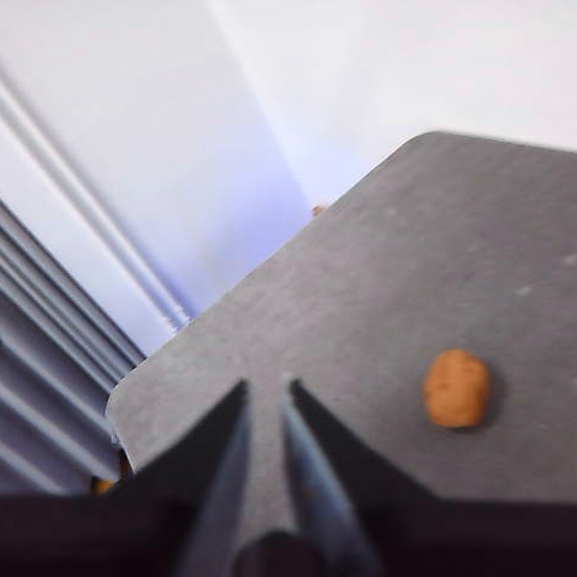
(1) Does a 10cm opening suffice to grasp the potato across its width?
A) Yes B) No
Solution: A)
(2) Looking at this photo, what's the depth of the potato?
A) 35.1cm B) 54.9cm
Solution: B)
